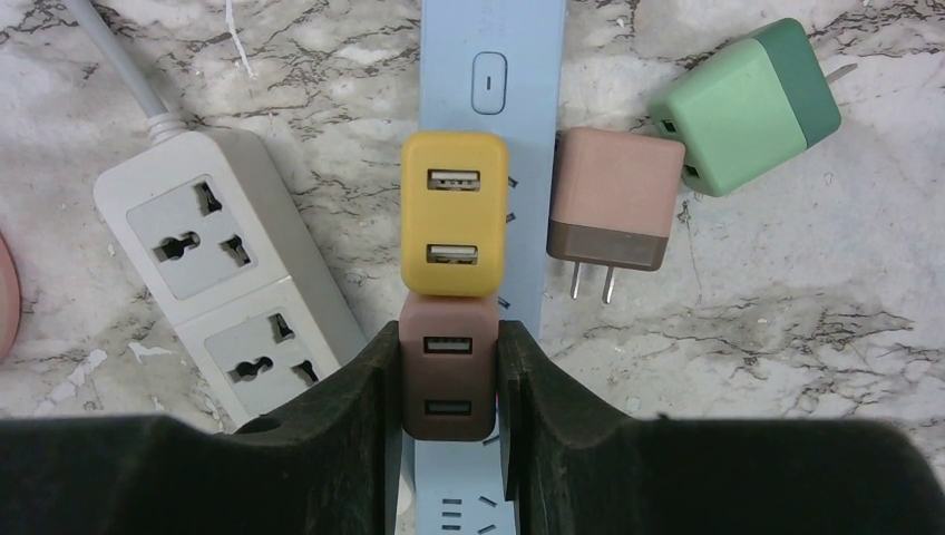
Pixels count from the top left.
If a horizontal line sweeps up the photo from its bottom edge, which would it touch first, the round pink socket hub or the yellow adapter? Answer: The round pink socket hub.
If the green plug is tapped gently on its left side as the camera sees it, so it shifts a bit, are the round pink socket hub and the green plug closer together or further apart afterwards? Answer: Further apart.
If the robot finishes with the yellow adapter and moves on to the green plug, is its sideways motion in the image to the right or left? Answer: Right.
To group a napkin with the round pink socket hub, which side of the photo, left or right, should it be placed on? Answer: Left.
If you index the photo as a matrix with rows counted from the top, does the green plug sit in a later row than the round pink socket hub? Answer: No.
